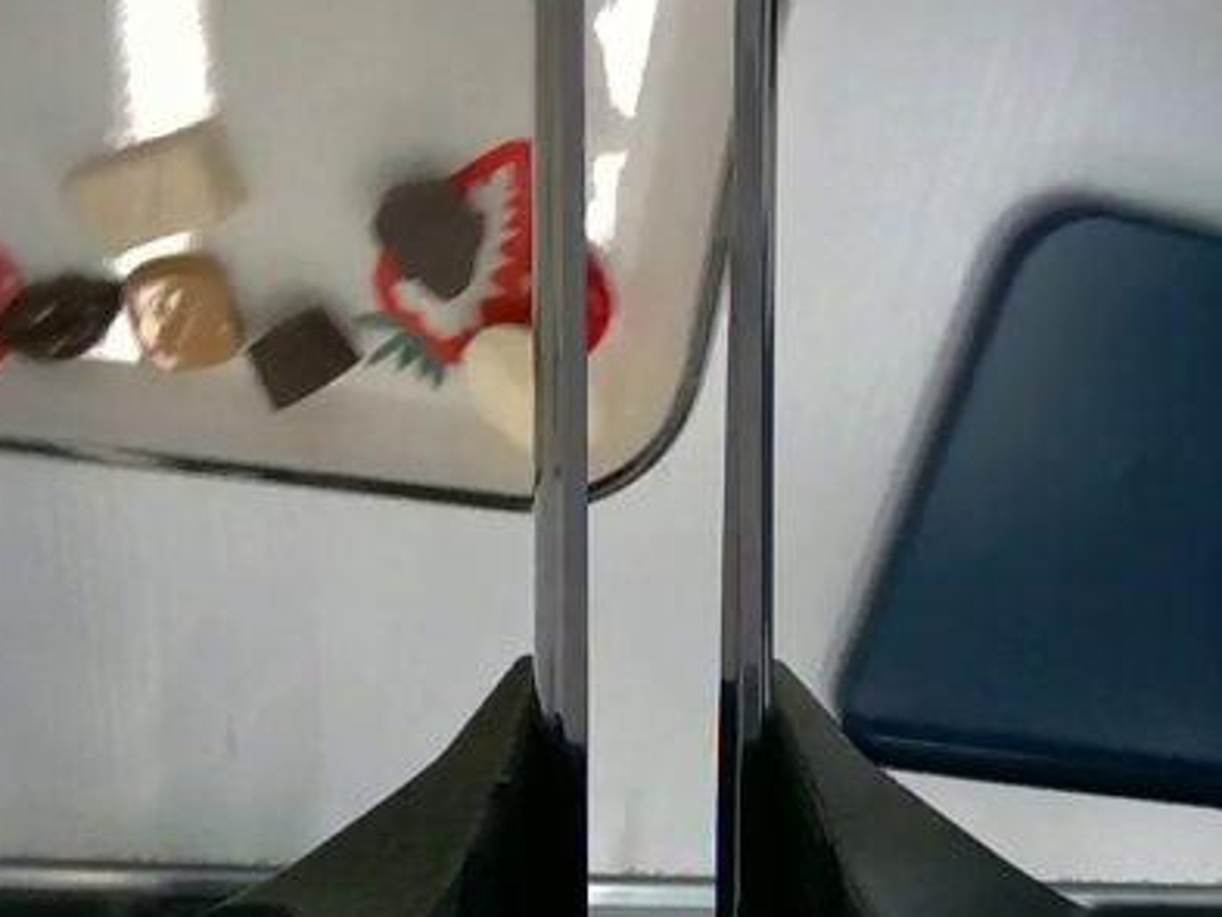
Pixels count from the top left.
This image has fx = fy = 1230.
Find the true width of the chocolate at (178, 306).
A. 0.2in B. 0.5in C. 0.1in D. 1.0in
D
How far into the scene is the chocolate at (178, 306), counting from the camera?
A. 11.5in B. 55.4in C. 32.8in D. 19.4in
A
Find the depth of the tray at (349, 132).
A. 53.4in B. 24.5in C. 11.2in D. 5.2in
C
